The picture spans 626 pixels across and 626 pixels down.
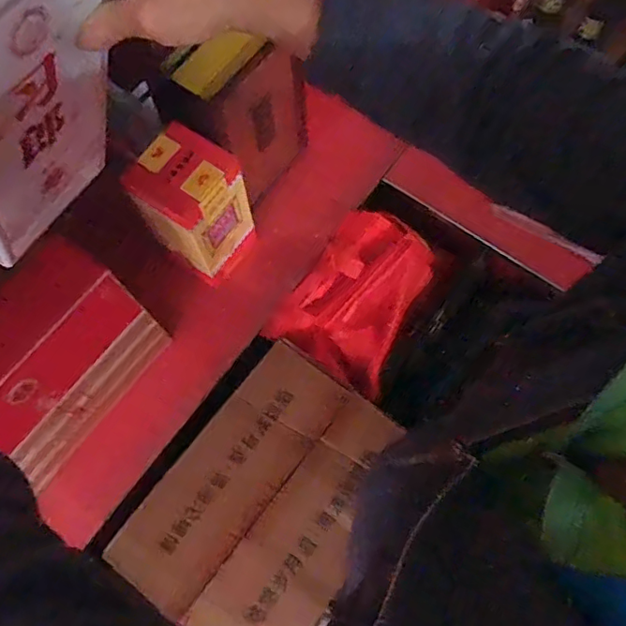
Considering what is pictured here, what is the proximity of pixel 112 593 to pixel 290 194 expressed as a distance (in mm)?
764

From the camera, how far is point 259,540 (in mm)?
834

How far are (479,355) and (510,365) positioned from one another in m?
0.053

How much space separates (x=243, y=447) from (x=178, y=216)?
0.390m

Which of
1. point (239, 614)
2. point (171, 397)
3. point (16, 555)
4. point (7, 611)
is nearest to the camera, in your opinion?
point (7, 611)

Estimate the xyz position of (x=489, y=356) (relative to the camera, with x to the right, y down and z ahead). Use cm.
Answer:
(30.5, 7.5, 93.2)

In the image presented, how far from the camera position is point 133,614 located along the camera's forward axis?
23.9 centimetres

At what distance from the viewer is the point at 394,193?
3.202 feet

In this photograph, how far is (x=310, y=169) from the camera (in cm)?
92.3

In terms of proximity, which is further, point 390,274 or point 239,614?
point 390,274

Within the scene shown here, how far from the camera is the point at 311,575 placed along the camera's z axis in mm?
815

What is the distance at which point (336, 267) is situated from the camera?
0.903 metres

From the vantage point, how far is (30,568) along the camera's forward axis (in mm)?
232

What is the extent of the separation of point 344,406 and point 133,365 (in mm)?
339

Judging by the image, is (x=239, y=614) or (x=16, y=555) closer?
(x=16, y=555)

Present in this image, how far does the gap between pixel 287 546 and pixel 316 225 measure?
535 mm

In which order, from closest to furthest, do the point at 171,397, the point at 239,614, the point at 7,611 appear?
the point at 7,611 → the point at 239,614 → the point at 171,397

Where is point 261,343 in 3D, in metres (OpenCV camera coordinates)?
(-0.089, 0.053, 0.943)

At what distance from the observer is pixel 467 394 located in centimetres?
92.4

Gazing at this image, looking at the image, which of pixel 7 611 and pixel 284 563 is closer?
pixel 7 611

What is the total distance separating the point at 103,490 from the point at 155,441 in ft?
0.345

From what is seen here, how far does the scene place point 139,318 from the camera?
0.772 metres

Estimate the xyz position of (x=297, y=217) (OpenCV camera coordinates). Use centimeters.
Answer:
(-2.7, -16.8, 95.3)
